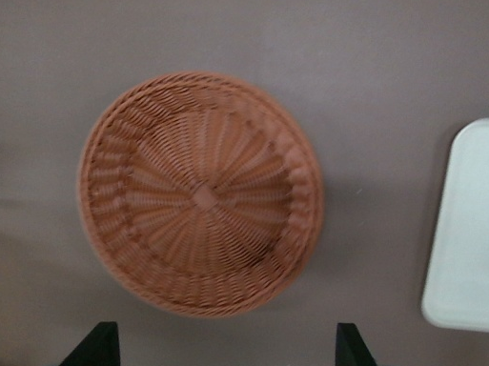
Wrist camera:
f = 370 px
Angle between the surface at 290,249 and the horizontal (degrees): 60°
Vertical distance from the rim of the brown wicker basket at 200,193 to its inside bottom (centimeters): 4.5 cm
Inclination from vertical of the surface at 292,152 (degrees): 30°
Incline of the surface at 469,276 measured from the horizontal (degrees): 0°
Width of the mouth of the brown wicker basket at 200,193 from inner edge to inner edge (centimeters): 27.2 cm
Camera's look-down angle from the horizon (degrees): 77°
